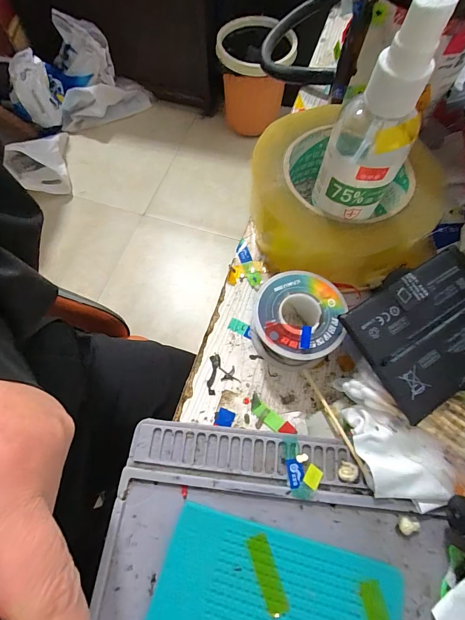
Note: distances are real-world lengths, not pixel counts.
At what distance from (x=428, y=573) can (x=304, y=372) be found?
0.112 meters

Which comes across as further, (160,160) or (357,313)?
(160,160)

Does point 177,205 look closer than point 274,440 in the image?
No

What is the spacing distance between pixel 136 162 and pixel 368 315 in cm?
130.5

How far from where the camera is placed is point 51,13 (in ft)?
3.590

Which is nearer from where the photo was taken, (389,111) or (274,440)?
(389,111)

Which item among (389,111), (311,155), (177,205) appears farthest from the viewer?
(177,205)

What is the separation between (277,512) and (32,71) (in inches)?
55.61

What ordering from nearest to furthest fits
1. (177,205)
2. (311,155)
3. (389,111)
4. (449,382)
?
(389,111)
(449,382)
(311,155)
(177,205)

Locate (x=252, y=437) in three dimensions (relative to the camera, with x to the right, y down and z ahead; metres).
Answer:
(0.011, 0.072, 0.181)

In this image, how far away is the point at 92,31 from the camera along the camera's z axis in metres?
1.136

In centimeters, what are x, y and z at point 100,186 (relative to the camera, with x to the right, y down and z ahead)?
(-49.6, -46.5, 121.2)

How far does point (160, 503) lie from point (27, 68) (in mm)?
1380

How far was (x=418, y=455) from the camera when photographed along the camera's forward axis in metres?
0.169

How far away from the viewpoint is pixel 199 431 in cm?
18.4

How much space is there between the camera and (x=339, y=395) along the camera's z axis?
0.197 metres

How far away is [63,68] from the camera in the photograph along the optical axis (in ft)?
4.134

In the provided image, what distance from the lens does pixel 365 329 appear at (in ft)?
0.561

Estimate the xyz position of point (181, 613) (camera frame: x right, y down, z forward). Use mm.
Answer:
(-23, 140, 148)

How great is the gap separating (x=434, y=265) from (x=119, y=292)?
3.225 ft

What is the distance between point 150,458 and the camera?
0.593 ft

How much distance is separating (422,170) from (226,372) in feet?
0.595

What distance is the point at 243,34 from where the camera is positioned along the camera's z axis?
4.006 feet
